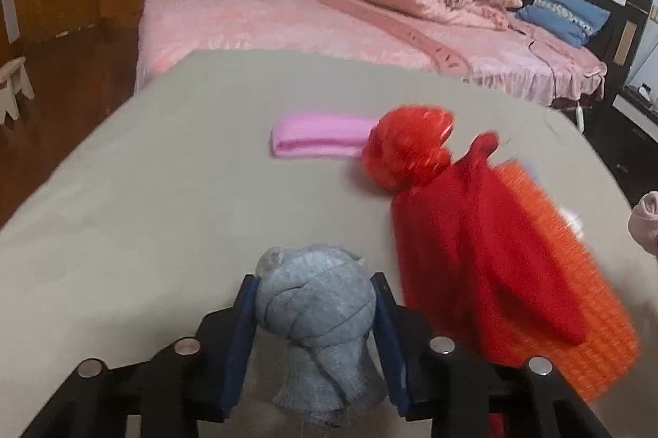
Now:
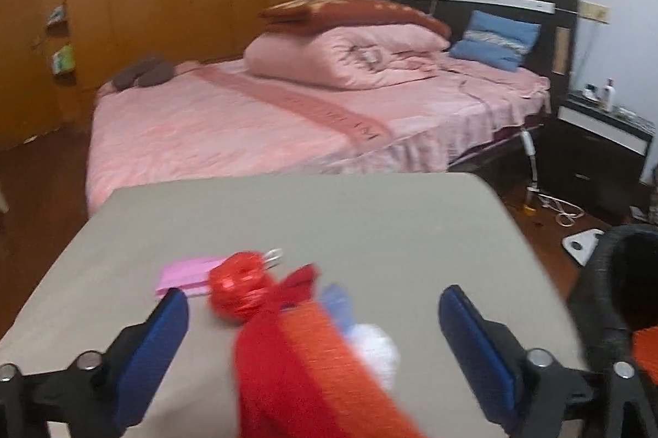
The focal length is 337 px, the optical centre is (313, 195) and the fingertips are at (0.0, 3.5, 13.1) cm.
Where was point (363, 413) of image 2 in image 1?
[590, 292]
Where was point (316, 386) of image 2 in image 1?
[549, 252]
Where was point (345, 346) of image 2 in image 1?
[560, 215]
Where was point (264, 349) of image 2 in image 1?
[481, 203]
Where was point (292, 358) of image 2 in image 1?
[518, 215]
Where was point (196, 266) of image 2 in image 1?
[332, 121]
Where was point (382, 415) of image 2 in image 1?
[605, 299]
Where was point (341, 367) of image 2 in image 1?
[565, 235]
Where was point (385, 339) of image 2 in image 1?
[580, 221]
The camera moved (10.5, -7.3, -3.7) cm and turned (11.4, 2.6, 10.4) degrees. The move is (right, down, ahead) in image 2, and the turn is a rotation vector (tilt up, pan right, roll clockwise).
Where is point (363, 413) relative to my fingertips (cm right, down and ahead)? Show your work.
Match in image 1: (590, 292)
Lens distortion: too large to triangulate
Depth by eye ≈ 14.8 cm
Right of the camera ≈ 2.6 cm
Down from the camera ≈ 11.4 cm
From the fingertips = (right, down, depth) - fingertips = (2.6, 11.4, 14.8) - (0.0, 3.5, 13.1) = (2.6, 7.9, 1.7) cm
Between the fingers? no
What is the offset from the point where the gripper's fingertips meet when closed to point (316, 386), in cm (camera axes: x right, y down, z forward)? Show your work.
Match in image 1: (549, 252)
Lens distortion: too large to triangulate
Depth by eye ≈ 16.0 cm
Right of the camera ≈ 0.2 cm
Down from the camera ≈ 10.3 cm
From the fingertips = (right, down, depth) - fingertips = (0.2, 10.3, 16.0) - (0.0, 3.5, 13.1) = (0.2, 6.8, 2.9) cm
Between the fingers? no
